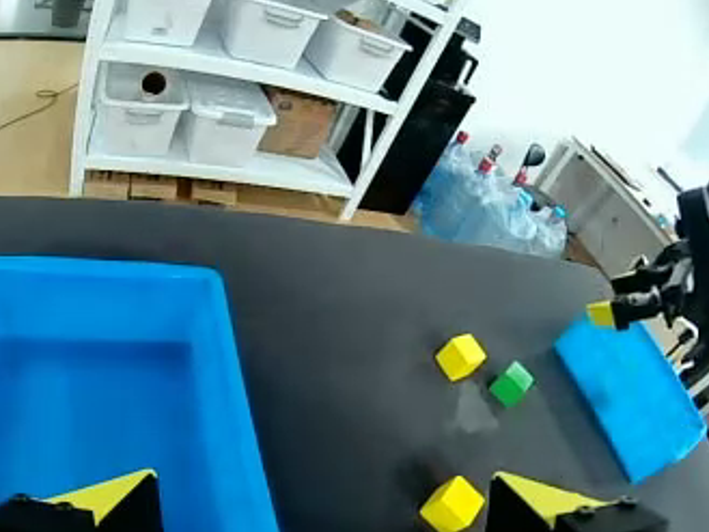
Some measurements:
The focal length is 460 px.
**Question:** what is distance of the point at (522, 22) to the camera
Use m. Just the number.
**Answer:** 2.01

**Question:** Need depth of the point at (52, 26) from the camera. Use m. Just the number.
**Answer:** 2.04

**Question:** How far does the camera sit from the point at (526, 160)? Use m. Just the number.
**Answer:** 2.22

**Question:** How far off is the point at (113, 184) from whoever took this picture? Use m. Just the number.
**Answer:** 1.44

